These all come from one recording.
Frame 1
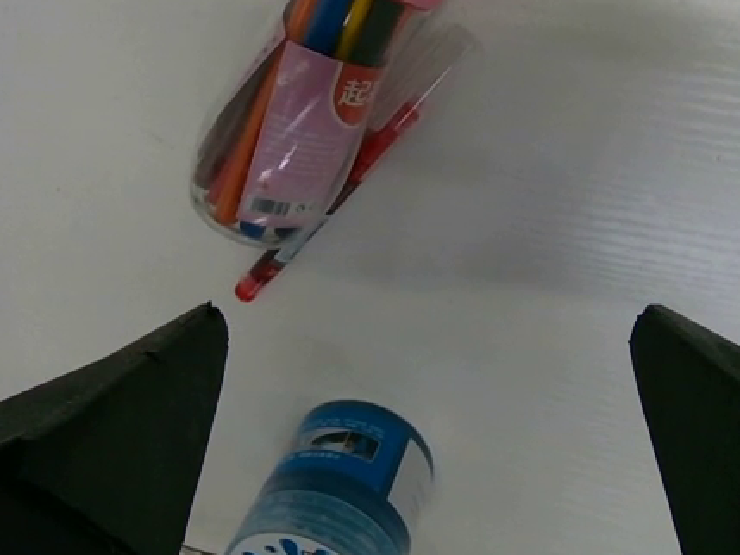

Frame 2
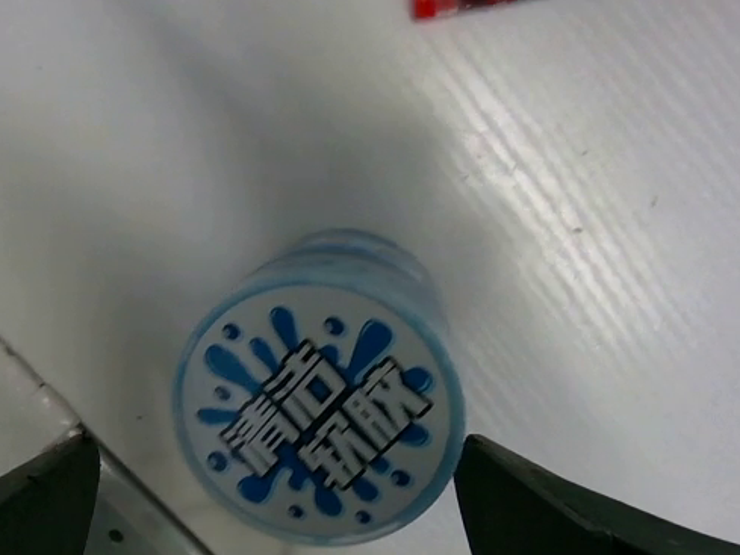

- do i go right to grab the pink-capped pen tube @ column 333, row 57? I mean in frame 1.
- No
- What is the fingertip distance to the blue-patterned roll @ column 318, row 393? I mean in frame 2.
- 0.031 m
